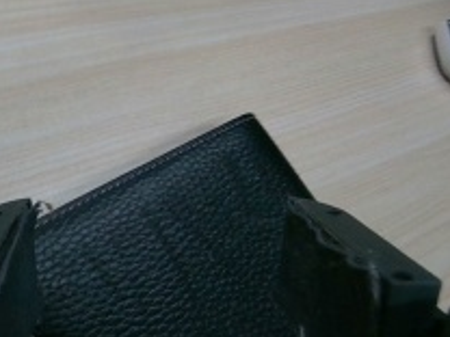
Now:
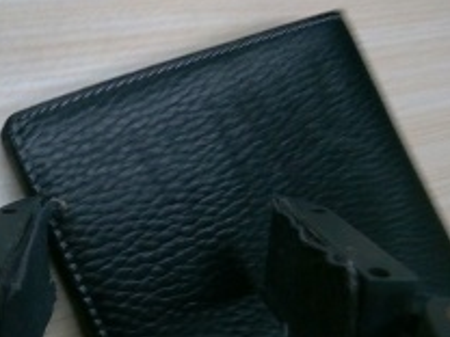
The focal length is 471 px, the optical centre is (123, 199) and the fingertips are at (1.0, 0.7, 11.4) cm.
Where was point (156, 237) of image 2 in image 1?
[114, 330]
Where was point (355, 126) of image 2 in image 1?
[275, 207]
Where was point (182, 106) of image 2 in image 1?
[123, 218]
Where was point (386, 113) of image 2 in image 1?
[305, 189]
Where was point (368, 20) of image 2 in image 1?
[287, 107]
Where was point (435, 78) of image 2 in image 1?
[356, 145]
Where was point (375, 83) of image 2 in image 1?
[291, 165]
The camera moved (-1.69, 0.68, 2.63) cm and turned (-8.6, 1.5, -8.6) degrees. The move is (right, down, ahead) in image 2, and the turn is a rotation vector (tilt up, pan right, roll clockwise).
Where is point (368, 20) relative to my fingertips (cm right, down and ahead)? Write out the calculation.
Same point in image 1: (287, 107)
Lens distortion: small
With the camera's turn undone = (287, 107) rotated by (8.6, -1.5, 8.6) degrees = (297, 58)
Parallax in x = 297 - 368 = -71 px
Pixels from centre = 297 - 123 = 174 px
Depth = (focal length * move right - pixels from centre * move ahead) / parallax = (471 * (-1.69) - 174 * 2.63) / (-71) = (-795.99 - 457.62) / (-71) = -1253.61 / (-71) = 17.7 cm
Right of the camera: about 9.4 cm
Down from the camera: about -6.8 cm
From the fingertips = (right, down, depth) - fingertips = (9.4, -6.8, 17.7) - (1.0, 0.7, 11.4) = (8.4, -7.5, 6.3) cm
Would closing now pinch that exact spot? no
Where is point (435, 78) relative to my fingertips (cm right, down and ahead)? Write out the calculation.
Same point in image 1: (356, 145)
Lens distortion: small
With the camera's turn undone = (356, 145) rotated by (8.6, -1.5, 8.6) degrees = (357, 108)
Parallax in x = 357 - 435 = -78 px
Pixels from centre = 357 - 123 = 234 px
Depth = (focal length * move right - pixels from centre * move ahead) / parallax = (471 * (-1.69) - 234 * 2.63) / (-78) = (-795.99 - 615.42) / (-78) = -1411.41 / (-78) = 18.1 cm
Right of the camera = (x - centre x) * depth / focal length = (435 - 123) * 18.1 / 471 = 12.0 cm
Down from the camera = (y - centre y) * depth / focal length = (78 - 199) * 18.1 / 471 = -4.6 cm
From the fingertips = (right, down, depth) - fingertips = (12.0, -4.6, 18.1) - (1.0, 0.7, 11.4) = (11.0, -5.3, 6.7) cm
Would closing now pinch that exact spot? no
